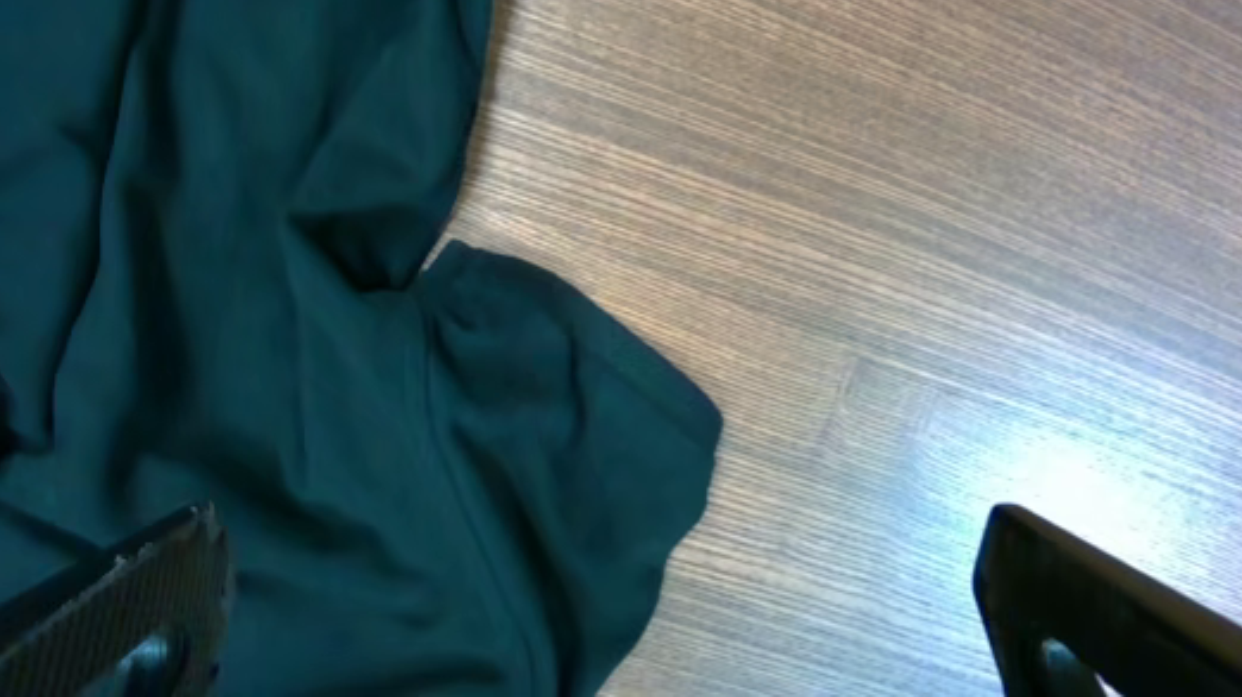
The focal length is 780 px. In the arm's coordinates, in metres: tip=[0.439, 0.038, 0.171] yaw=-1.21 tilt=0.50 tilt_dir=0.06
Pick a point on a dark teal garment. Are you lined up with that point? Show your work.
Dark teal garment: at (167, 22)
Where the gripper would land: (530, 382)
Error right in the image ≈ -0.116 m
Error up in the image ≈ 0.113 m
Image right, in the arm's axes = (cos(yaw), sin(yaw)) = (cos(-1.21), sin(-1.21)) = (0.353, -0.936)
Image up, in the arm's axes = (-sin(yaw), cos(yaw)) = (0.936, 0.353)
Move = error right × image right + error up × image up = -0.116 × (0.353, -0.936) + 0.113 × (0.936, 0.353) = (0.065, 0.148) m
Goal = tip + move = (0.439, 0.038) + (0.065, 0.148) = (0.504, 0.186) m
Distance to move = √(0.065² + 0.148²) = 0.162 m
Lined up (within 0.02 m)? 0.162 ≥ 0.02, so no
